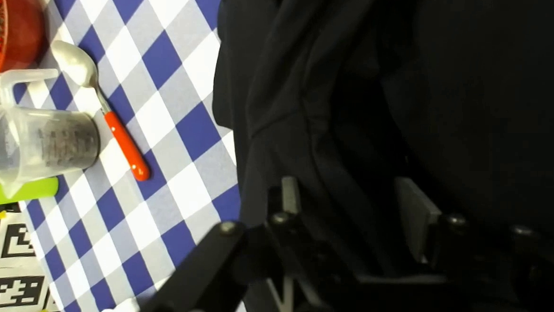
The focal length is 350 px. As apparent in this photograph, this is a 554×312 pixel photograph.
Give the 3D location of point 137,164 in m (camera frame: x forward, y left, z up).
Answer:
(0.356, 0.142, -0.009)

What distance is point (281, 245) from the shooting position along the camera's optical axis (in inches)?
4.30

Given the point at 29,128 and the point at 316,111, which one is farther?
the point at 29,128

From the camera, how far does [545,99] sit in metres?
0.13

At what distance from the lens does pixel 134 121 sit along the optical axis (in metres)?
0.36

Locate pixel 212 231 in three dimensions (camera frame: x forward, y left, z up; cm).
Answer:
(11.7, 2.2, -2.5)

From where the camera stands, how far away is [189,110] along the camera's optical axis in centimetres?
32.0

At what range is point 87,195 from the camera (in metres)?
0.43

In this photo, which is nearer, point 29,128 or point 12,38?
point 29,128

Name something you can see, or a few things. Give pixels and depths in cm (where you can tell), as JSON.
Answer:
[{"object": "green bottle", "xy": [29, 190]}, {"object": "measuring cup", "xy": [47, 138], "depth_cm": 35.3}, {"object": "red-handled spoon", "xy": [126, 145], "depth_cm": 36.3}, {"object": "red bowl", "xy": [10, 35], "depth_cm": 39.4}]

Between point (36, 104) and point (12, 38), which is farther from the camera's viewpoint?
point (36, 104)

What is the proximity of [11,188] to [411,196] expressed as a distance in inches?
15.03

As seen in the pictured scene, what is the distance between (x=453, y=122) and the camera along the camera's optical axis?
146 millimetres

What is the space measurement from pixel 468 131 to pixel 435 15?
5.0 cm

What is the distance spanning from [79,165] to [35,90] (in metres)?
0.17

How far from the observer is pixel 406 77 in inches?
6.04

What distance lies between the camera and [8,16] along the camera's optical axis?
38.6 centimetres

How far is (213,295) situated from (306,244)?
0.099ft
